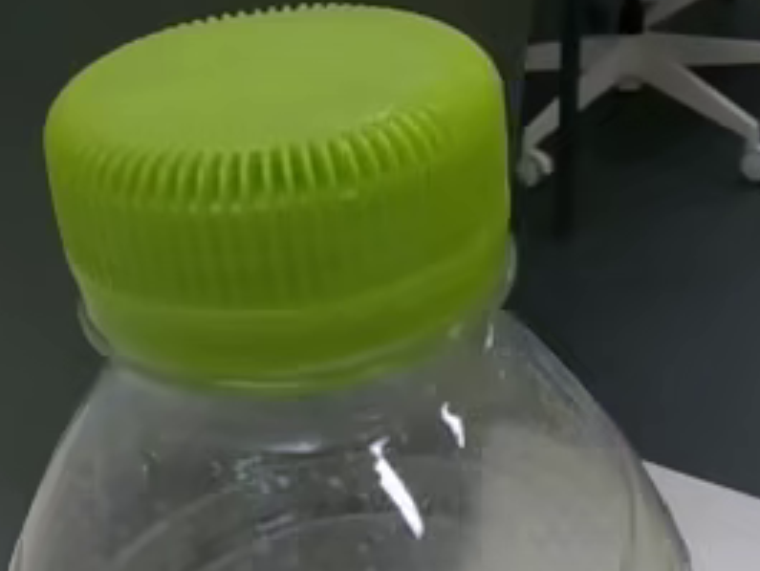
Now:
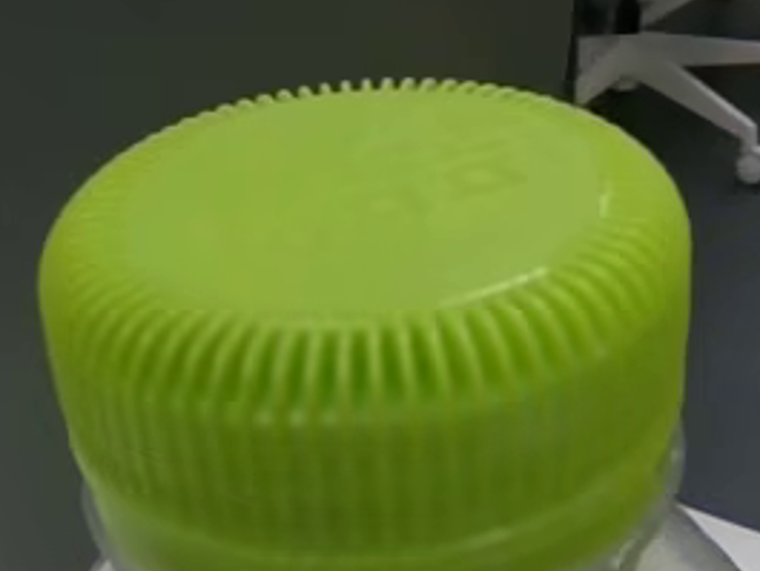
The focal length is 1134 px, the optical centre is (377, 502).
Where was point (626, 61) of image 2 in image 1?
[629, 61]
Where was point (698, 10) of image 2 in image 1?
[702, 10]
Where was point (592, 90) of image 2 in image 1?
[595, 89]
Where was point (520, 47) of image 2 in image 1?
[484, 23]
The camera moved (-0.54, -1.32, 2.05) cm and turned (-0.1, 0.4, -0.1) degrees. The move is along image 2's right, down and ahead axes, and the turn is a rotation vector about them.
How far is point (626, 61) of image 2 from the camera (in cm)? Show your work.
In image 1: (629, 61)
Lens distortion: small
Without the rotation = (629, 61) rotated by (0.1, -0.4, 0.1) degrees = (622, 60)
Shift in x = 622 - 626 = -4 px, too small to triangulate
Depth ≈ 216.3 cm
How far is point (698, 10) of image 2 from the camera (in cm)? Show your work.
In image 1: (702, 10)
Lens distortion: small
Without the rotation = (702, 10) rotated by (0.1, -0.4, 0.1) degrees = (695, 9)
Shift in x = 695 - 698 = -3 px, too small to triangulate
Depth ≈ 263.8 cm
